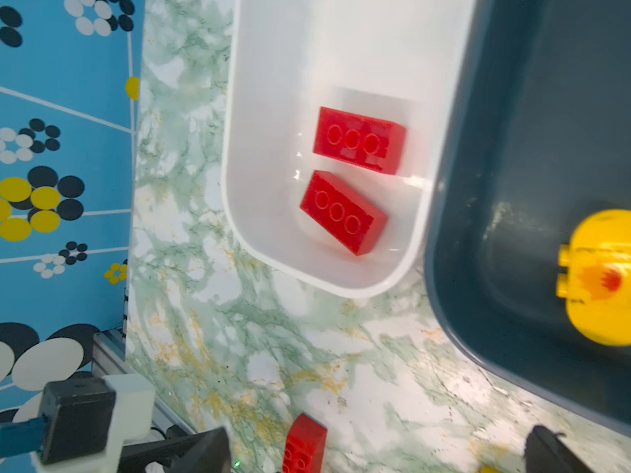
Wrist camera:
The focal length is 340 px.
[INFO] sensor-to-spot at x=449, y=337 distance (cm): 16.5
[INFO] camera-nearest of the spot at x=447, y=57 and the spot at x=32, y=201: spot at x=447, y=57
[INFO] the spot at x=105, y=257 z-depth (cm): 57.8
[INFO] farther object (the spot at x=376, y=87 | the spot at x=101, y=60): spot at x=101, y=60
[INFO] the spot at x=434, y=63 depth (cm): 22.3
